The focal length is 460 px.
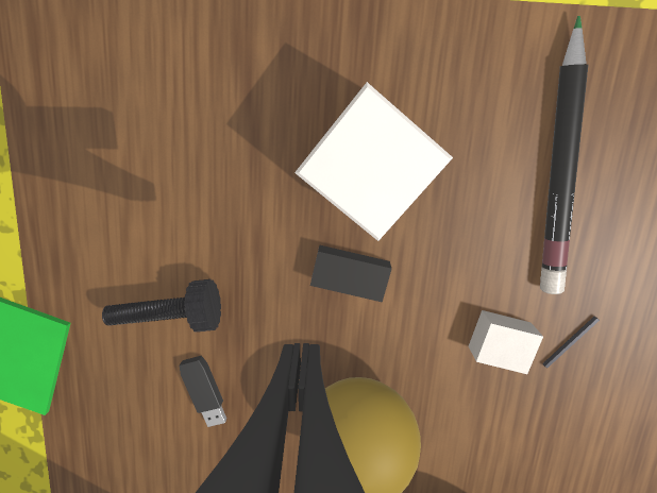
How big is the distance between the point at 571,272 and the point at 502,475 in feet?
0.464

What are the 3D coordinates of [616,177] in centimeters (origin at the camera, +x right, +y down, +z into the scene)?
(15.2, -3.6, 24.2)

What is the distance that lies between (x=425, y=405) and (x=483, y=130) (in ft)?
0.549

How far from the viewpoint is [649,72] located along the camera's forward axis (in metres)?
0.228

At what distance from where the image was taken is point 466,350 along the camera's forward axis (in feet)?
0.898

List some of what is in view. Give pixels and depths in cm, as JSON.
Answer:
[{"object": "plug", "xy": [203, 390], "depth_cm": 28.0}, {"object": "ball", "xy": [376, 435], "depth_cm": 22.6}, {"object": "block", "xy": [351, 273], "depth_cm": 24.9}, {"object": "bolt", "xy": [195, 307], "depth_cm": 24.3}, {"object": "marker", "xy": [565, 163], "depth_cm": 23.0}, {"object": "cube", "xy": [373, 163], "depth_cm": 19.7}]

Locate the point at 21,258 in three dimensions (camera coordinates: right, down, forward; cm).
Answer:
(-18.1, 0.7, 26.9)

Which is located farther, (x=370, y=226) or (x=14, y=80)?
(x=14, y=80)

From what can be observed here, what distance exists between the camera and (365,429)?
8.90 inches

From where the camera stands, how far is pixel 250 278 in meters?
0.267

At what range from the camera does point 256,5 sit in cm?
22.6

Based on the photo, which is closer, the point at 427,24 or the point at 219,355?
the point at 427,24

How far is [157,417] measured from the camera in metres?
0.296

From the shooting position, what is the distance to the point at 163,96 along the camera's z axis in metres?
0.240

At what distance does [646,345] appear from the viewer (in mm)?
268

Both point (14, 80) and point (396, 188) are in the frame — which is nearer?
point (396, 188)

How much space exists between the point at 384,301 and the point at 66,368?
20.4 cm

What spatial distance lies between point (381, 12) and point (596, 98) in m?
0.117
